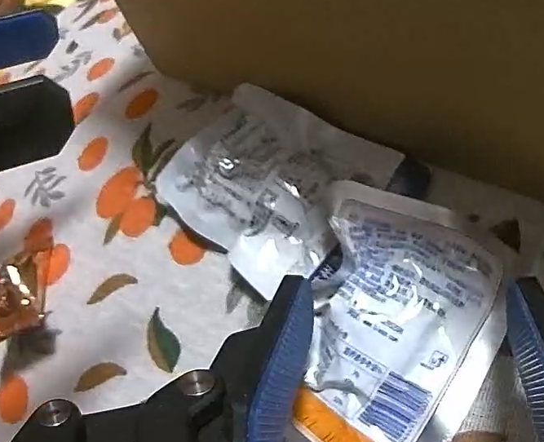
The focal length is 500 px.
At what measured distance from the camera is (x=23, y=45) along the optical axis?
0.517 feet

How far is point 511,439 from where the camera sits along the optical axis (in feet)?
0.357

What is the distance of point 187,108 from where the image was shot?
23.1 centimetres

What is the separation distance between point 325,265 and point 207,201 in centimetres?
5.1

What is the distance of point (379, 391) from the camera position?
0.122 meters

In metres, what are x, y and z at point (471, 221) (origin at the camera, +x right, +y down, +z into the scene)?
(0.059, 0.001, 0.143)

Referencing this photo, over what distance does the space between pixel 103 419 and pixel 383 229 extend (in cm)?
8.9

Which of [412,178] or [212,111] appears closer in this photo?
[412,178]

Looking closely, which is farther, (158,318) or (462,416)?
(158,318)

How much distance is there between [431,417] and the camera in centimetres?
11.9

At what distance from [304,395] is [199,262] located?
66 millimetres

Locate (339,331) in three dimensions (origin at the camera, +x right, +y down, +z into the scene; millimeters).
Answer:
(17, 30, 132)

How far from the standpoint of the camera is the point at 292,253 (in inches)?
5.77

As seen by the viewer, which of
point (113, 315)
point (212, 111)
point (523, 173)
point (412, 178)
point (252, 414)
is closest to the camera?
point (252, 414)

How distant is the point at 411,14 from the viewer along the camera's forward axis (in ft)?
0.352

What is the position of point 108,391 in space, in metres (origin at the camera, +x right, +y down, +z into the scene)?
(-0.060, 0.059, 0.164)

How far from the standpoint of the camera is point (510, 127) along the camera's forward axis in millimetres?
119

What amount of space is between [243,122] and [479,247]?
0.096 meters

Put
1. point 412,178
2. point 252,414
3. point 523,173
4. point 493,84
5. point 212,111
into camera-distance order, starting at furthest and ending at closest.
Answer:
point 212,111 → point 412,178 → point 523,173 → point 493,84 → point 252,414

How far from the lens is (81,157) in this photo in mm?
244

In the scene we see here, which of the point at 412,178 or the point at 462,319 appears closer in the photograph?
the point at 462,319

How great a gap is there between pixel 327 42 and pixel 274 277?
70mm

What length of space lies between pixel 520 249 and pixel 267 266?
7.6 centimetres
